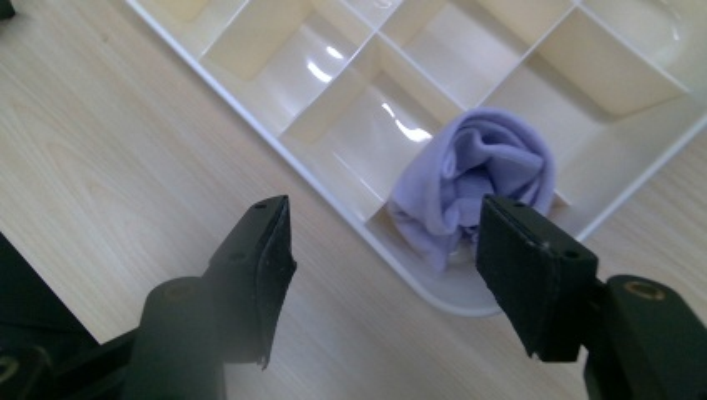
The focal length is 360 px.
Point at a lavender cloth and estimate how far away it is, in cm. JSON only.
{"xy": [487, 157], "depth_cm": 15.0}
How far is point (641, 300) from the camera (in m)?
0.062
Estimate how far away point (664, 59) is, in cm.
18.6
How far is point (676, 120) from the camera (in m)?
0.132
